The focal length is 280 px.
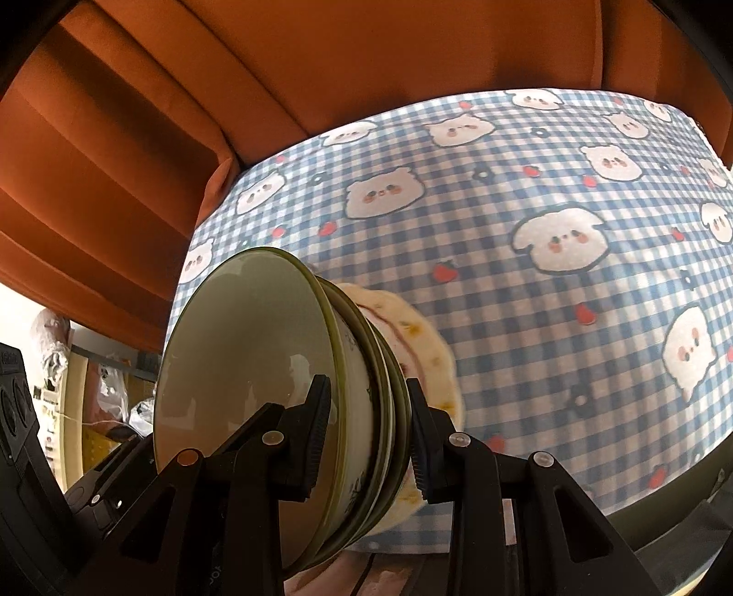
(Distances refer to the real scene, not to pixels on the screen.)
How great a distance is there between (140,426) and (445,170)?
66.94 inches

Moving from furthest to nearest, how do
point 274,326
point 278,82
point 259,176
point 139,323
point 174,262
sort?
point 139,323 → point 174,262 → point 259,176 → point 278,82 → point 274,326

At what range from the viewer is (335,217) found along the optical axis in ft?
1.100

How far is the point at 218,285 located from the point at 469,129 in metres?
0.390

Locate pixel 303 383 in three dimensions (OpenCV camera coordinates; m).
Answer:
(-0.029, 0.034, 0.132)

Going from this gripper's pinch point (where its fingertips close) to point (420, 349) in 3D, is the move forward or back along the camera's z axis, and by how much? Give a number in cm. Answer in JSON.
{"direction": "forward", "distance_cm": 6.7}

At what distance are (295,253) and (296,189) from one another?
0.422 ft

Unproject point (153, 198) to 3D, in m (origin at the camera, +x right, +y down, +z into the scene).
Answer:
(-0.432, -0.237, 0.422)

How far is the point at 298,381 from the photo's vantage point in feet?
0.434

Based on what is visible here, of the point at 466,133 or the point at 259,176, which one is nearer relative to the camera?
the point at 466,133

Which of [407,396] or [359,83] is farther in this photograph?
[359,83]

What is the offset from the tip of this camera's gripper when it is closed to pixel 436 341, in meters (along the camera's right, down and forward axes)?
(0.050, -0.017, 0.067)

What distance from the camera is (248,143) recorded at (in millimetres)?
415

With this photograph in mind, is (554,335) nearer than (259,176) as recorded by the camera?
Yes

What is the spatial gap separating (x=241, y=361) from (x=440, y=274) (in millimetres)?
195

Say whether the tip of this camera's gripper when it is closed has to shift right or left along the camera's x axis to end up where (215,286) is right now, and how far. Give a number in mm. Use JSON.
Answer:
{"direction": "left", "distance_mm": 71}

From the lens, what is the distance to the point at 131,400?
1.190 meters

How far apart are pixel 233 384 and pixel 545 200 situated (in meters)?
0.333

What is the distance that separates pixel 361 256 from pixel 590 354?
24.7cm

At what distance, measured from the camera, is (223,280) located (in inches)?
4.65

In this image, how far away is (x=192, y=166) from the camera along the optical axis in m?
0.464

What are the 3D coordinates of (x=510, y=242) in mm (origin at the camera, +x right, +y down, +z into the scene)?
(144, -71, 246)

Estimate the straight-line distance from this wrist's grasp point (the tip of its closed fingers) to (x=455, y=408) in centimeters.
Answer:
7.9

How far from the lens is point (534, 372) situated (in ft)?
0.649

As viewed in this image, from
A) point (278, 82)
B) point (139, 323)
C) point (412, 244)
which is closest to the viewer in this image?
point (412, 244)

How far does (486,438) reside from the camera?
193mm

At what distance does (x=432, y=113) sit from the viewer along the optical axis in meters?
0.363
